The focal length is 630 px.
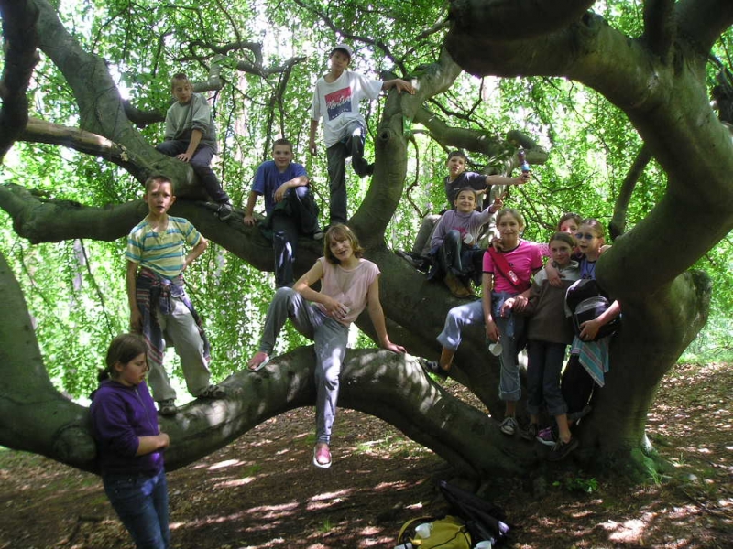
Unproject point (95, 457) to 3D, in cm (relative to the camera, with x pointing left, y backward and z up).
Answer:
(119, -279, -81)

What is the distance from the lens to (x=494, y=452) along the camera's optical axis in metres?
4.00

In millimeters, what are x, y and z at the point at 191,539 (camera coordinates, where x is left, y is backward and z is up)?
(1165, -4219, -1771)

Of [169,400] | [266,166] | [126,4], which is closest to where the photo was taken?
[169,400]

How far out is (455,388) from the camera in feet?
30.1

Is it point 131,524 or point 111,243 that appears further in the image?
point 111,243

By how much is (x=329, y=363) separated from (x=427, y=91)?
8.28 feet

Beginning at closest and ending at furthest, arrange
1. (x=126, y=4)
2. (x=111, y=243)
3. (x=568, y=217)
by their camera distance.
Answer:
(x=568, y=217)
(x=126, y=4)
(x=111, y=243)

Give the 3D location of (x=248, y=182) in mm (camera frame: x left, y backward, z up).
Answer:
(1354, -7270, 1059)

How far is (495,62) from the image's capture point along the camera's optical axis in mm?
1946

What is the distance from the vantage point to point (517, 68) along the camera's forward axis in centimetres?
200

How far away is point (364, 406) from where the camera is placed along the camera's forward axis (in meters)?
3.88

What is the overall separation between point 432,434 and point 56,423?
7.31 ft

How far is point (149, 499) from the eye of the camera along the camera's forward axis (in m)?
2.77

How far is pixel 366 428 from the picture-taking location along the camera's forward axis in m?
7.26

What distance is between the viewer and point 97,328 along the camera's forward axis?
8820 millimetres

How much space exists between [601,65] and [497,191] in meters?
2.54

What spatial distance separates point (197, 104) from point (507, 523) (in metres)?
3.89

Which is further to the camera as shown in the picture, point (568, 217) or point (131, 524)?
point (568, 217)

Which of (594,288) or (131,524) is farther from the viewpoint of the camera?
(594,288)

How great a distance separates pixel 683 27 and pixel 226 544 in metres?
3.79

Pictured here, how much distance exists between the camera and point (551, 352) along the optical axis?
3699 mm

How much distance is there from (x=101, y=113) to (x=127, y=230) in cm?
109
